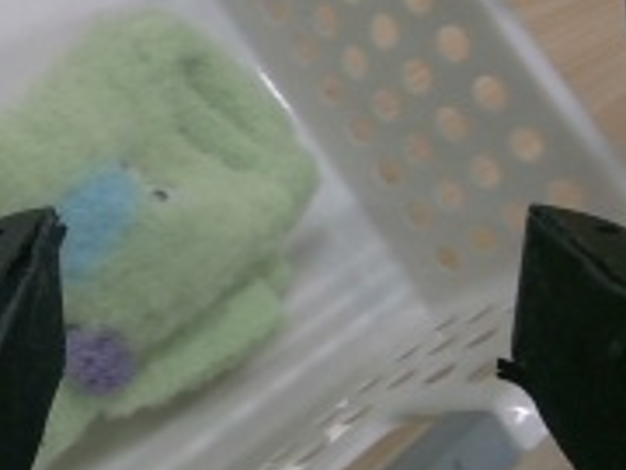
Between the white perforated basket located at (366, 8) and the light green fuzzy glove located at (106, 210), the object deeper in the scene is the white perforated basket.
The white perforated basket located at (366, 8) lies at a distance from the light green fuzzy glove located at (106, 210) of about 9 centimetres.
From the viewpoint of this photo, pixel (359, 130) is 23 centimetres away.
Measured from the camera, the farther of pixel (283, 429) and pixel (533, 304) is pixel (283, 429).
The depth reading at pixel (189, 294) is 16 centimetres.
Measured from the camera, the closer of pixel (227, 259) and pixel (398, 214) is pixel (227, 259).
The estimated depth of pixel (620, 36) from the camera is 32 centimetres.
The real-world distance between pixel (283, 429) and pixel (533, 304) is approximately 13 centimetres.
